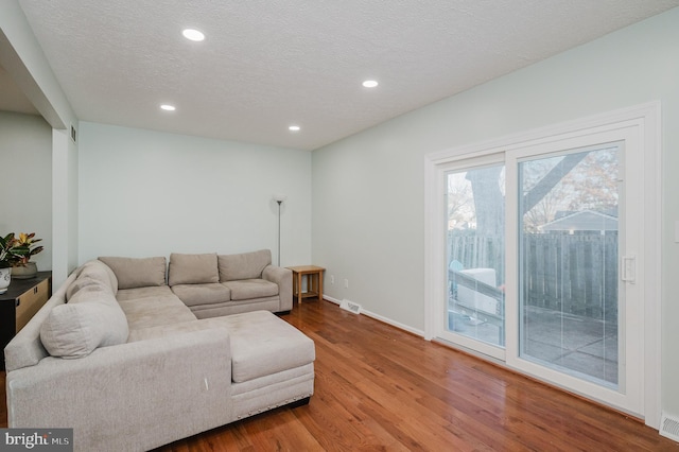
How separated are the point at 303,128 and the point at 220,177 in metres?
1.62

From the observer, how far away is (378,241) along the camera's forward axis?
4.48 metres

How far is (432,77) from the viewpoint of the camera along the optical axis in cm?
300

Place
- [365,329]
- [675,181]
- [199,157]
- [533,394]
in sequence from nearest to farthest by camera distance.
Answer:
[675,181] < [533,394] < [365,329] < [199,157]

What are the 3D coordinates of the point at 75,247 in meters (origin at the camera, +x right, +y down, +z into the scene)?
(-3.26, 0.27, 4.11)

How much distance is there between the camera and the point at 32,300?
317 centimetres

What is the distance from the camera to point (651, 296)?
216 cm

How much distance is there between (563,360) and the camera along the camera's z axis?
2.67 metres

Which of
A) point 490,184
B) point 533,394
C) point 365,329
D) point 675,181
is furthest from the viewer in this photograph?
point 365,329

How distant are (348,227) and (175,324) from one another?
2964 mm

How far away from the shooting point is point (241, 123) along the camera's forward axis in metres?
4.37

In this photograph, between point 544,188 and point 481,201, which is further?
point 481,201

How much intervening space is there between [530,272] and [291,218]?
394cm

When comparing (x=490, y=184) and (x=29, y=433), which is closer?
(x=29, y=433)

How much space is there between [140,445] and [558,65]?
3.81m

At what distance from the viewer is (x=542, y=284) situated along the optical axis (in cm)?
280

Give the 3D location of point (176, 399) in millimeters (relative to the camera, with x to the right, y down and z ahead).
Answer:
(-938, 999, 1916)

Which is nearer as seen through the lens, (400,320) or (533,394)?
(533,394)

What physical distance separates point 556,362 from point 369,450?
5.84 feet

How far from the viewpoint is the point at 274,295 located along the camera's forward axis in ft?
15.4

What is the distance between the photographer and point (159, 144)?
4.78 m

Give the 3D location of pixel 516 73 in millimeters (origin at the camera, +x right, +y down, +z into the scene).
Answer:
(1531, -1320, 2883)

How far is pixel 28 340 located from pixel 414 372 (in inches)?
105
